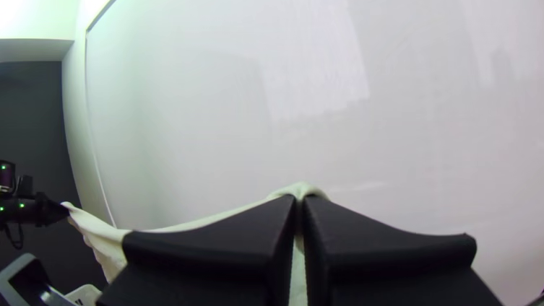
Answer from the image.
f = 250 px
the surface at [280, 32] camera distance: 0.482 m
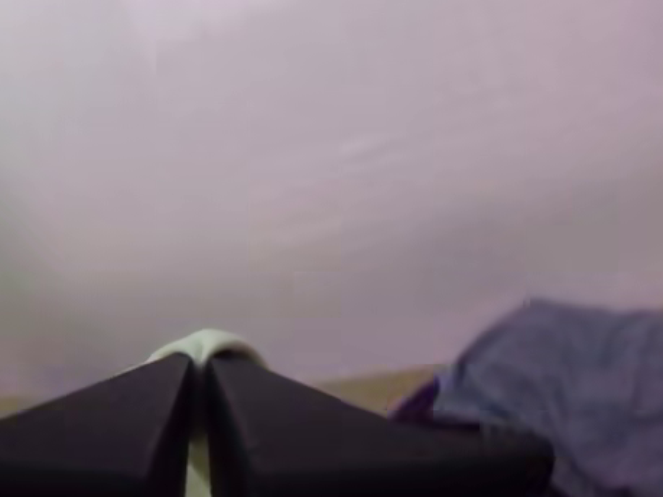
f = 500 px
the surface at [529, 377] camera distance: 0.351 m
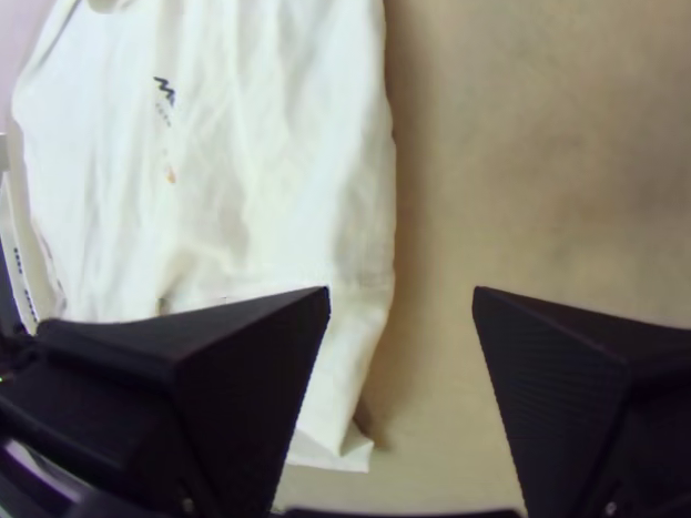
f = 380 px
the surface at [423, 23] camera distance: 0.129 m
